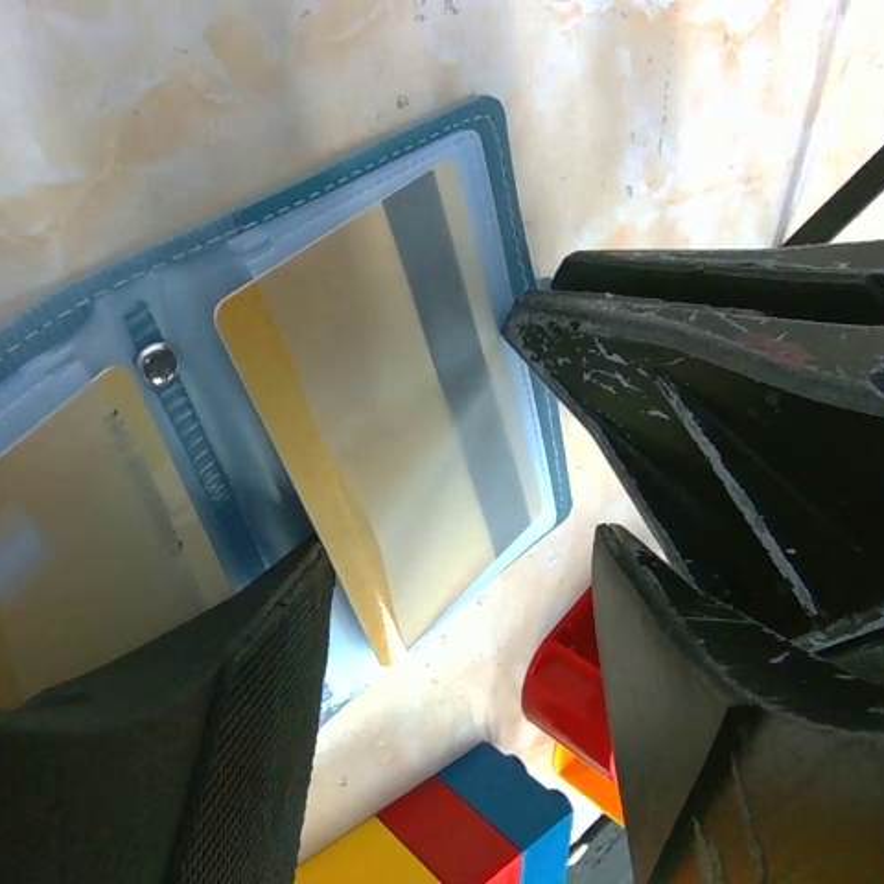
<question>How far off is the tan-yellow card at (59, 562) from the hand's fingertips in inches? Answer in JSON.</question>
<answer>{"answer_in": 3}</answer>
